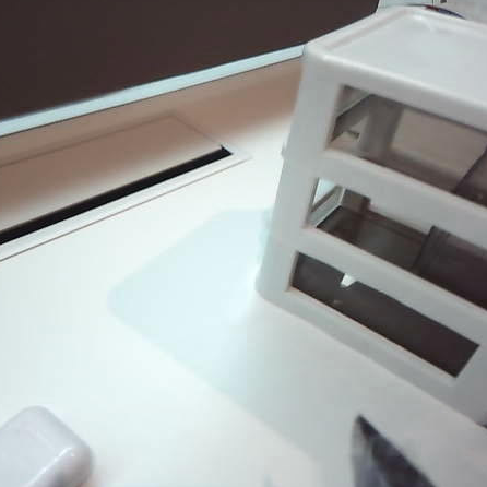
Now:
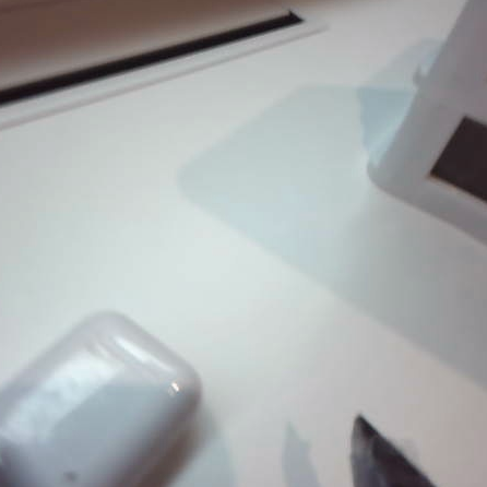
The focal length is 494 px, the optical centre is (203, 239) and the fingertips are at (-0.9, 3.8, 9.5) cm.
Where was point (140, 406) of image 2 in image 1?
[45, 469]
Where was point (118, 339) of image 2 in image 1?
[37, 426]
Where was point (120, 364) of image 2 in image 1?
[36, 442]
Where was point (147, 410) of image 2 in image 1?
[50, 471]
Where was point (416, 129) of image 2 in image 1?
[272, 257]
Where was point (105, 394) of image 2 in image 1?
[22, 463]
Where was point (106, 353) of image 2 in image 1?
[27, 436]
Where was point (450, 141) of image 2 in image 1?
[296, 265]
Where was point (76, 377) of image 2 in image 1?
[5, 452]
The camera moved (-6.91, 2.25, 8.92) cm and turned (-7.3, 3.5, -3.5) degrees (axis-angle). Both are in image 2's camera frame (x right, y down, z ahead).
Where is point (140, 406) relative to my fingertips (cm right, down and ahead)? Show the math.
In image 1: (45, 469)
Lens distortion: small
Without the rotation = (45, 469) rotated by (7.3, -3.5, 3.5) degrees = (8, 390)
Shift in x = 8 - 140 = -132 px
Pixels from centre = 8 - 203 = -195 px
Depth = (focal length × move right - pixels from centre × move ahead) / shift = (494 × (-6.91) - (-195) × 8.92) / (-132) = (-3413.54 - (-1739.4)) / (-132) = -1674.14 / (-132) = 12.7 cm
Right of the camera = (x - centre x) × depth / focal length = (140 - 203) × 12.7 / 494 = -1.6 cm
Down from the camera = (y - centre y) × depth / focal length = (406 - 239) × 12.7 / 494 = 4.3 cm
Offset = (right, down, depth) - fingertips = (-1.6, 4.3, 12.7) - (-0.9, 3.8, 9.5) = (-0.7, 0.5, 3.2) cm
Would closing now pinch that exact spot? no
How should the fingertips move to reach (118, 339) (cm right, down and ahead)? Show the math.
In image 1: (37, 426)
Lens distortion: small
Without the rotation = (37, 426) rotated by (7.3, -3.5, 3.5) degrees = (1, 349)
Shift in x = 1 - 118 = -117 px
Pixels from centre = 1 - 203 = -202 px
Depth = (focal length × move right - pixels from centre × move ahead) / shift = (494 × (-6.91) - (-202) × 8.92) / (-117) = (-3413.54 - (-1801.84)) / (-117) = -1611.7 / (-117) = 13.8 cm
Right of the camera = (x - centre x) × depth / focal length = (118 - 203) × 13.8 / 494 = -2.4 cm
Down from the camera = (y - centre y) × depth / focal length = (339 - 239) × 13.8 / 494 = 2.8 cm
Offset = (right, down, depth) - fingertips = (-2.4, 2.8, 13.8) - (-0.9, 3.8, 9.5) = (-1.5, -1.0, 4.3) cm
Would closing now pinch that exact spot? no
